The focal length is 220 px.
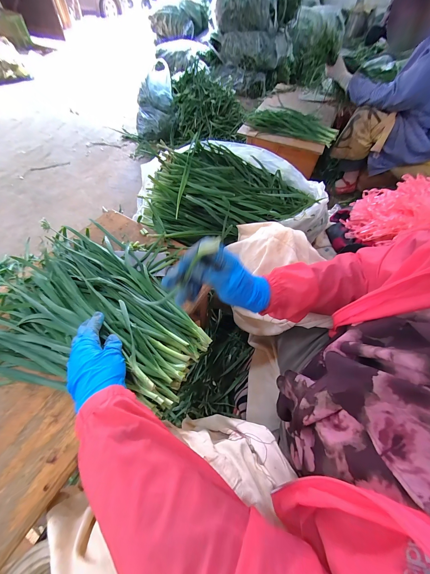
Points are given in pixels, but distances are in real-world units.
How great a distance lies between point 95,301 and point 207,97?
1.620 metres

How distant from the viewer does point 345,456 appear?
207mm

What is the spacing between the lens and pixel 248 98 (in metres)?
2.086

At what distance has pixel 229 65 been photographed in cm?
201.3

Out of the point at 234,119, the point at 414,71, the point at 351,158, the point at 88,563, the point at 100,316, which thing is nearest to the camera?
the point at 88,563

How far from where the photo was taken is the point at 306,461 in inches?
10.04

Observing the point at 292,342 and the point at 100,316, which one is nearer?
the point at 100,316

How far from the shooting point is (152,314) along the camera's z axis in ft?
1.386

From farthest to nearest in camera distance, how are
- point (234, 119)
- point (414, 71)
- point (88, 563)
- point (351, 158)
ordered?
point (234, 119)
point (351, 158)
point (414, 71)
point (88, 563)

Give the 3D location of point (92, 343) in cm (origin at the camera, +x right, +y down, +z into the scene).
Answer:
(-17.0, 7.8, 30.6)

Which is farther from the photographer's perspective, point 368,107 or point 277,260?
point 368,107

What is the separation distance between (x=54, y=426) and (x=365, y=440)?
16.89 inches

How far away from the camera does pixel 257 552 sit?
0.586ft

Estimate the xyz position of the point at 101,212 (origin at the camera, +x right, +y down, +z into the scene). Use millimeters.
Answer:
(-627, -413, 1222)

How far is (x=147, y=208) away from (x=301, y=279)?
514 mm

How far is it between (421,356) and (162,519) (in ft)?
0.819

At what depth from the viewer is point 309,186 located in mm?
722

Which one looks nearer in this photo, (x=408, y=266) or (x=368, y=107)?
(x=408, y=266)

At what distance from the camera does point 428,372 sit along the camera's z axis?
0.562ft

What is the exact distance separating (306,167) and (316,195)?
33.03 inches

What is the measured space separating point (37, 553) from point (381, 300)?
1.813ft

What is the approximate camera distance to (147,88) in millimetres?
1436

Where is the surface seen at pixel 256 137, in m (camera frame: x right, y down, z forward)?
(0.217, -0.787, 1.165)
